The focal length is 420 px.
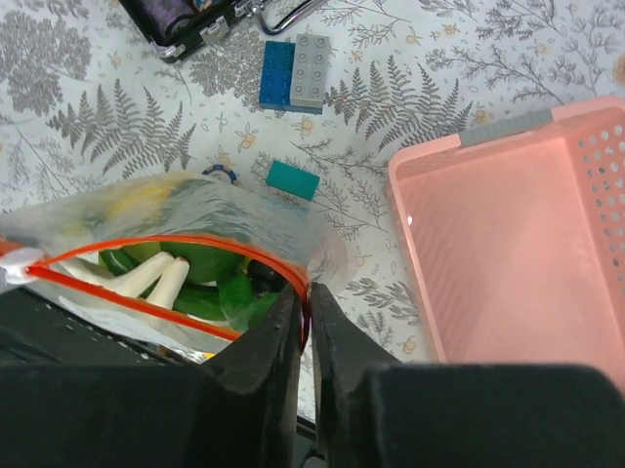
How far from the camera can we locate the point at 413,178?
16.95 inches

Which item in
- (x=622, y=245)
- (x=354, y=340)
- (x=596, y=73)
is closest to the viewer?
(x=354, y=340)

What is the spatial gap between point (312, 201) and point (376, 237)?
75 millimetres

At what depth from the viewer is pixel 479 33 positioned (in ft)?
1.441

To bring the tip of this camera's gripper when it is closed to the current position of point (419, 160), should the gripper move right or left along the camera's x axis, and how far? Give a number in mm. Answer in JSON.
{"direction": "right", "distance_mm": 93}

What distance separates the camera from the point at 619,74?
0.437m

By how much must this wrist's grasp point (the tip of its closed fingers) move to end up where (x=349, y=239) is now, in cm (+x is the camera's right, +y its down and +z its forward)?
(3.9, -1.4, 28.3)

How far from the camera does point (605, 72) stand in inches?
17.20

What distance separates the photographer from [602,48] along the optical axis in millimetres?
438

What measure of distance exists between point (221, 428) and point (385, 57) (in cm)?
45.8

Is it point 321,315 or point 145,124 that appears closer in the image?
point 321,315

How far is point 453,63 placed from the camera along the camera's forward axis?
0.438 meters

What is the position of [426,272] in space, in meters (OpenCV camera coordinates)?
(0.115, 0.039, 0.428)

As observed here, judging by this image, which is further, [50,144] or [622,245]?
[50,144]

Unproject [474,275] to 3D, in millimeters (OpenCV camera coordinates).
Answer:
(163, 42, 427)

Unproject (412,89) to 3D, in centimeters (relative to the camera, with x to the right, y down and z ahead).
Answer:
(10.3, -14.9, 43.7)

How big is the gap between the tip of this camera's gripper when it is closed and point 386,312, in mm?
296

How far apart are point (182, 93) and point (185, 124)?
0.109 ft

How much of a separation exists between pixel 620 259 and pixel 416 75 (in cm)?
26.6

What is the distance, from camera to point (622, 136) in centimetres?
36.0

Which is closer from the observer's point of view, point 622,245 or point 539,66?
point 622,245

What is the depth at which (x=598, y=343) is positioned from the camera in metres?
0.422

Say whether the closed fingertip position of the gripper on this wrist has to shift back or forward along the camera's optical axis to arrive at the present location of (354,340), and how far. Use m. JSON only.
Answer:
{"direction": "back", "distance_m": 0.059}

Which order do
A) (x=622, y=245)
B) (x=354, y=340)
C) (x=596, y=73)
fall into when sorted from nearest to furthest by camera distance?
1. (x=354, y=340)
2. (x=622, y=245)
3. (x=596, y=73)

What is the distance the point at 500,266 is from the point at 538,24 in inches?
10.05

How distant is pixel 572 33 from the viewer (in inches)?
17.27

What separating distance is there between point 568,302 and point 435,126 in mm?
224
